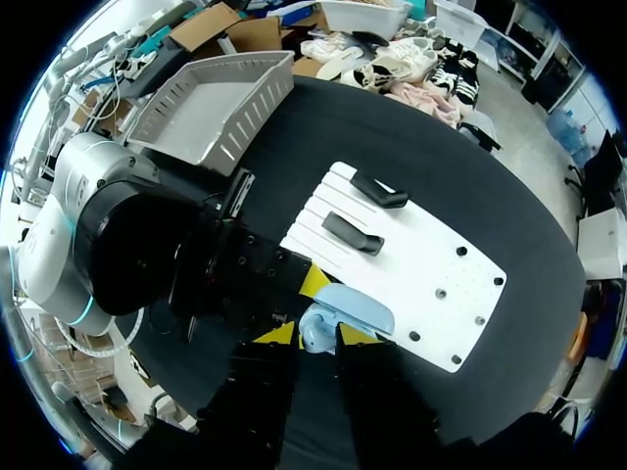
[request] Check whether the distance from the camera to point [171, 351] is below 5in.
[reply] No.
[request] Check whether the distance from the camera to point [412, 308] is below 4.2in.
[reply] No.
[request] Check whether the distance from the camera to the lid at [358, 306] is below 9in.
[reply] Yes.
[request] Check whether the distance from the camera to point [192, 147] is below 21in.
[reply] Yes.
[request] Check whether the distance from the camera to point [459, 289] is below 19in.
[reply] Yes.
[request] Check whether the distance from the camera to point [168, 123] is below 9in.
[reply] No.
